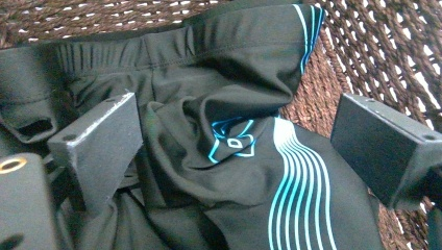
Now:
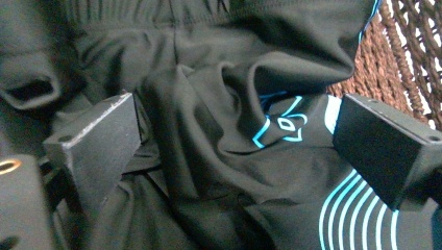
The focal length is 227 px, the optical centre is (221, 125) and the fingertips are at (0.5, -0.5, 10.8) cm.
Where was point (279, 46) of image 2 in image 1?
[234, 80]
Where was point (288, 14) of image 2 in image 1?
[237, 56]
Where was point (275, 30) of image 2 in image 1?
[229, 68]
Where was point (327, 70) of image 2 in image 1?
[270, 98]
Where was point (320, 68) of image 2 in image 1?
[264, 97]
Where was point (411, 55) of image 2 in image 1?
[350, 80]
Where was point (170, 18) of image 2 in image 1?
[148, 62]
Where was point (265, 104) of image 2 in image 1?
[226, 127]
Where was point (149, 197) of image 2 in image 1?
[131, 210]
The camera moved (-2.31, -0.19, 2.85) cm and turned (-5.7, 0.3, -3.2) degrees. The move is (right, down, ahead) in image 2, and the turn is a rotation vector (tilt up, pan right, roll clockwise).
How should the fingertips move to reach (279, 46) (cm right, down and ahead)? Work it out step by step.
In image 1: (234, 80)
Lens distortion: small
Corrected for the turn = (234, 80) rotated by (5.7, -0.3, 3.2) degrees = (236, 57)
Disparity in x = 236 - 279 = -43 px
Pixels from centre = 236 - 221 = 15 px
Depth = (focal length * move right - pixels from centre * move ahead) / disparity = (227 * (-2.31) - 15 * 2.85) / (-43) = (-524.37 - 42.75) / (-43) = -567.12 / (-43) = 13.2 cm
Right of the camera = (x - centre x) * depth / focal length = (279 - 221) * 13.2 / 227 = 3.4 cm
Down from the camera = (y - centre y) * depth / focal length = (46 - 125) * 13.2 / 227 = -4.6 cm
From the fingertips = (right, down, depth) - fingertips = (3.4, -4.6, 13.2) - (0.5, -0.5, 10.8) = (2.9, -4.1, 2.4) cm
Would closing now pinch that exact spot? no
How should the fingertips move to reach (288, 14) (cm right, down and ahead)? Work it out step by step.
In image 1: (237, 56)
Lens distortion: small
Corrected for the turn = (237, 56) rotated by (5.7, -0.3, 3.2) degrees = (241, 32)
Disparity in x = 241 - 288 = -47 px
Pixels from centre = 241 - 221 = 20 px
Depth = (focal length * move right - pixels from centre * move ahead) / disparity = (227 * (-2.31) - 20 * 2.85) / (-47) = (-524.37 - 57) / (-47) = -581.37 / (-47) = 12.4 cm
Right of the camera = (x - centre x) * depth / focal length = (288 - 221) * 12.4 / 227 = 3.7 cm
Down from the camera = (y - centre y) * depth / focal length = (14 - 125) * 12.4 / 227 = -6.1 cm
From the fingertips = (right, down, depth) - fingertips = (3.7, -6.1, 12.4) - (0.5, -0.5, 10.8) = (3.2, -5.6, 1.6) cm
Would closing now pinch that exact spot? no
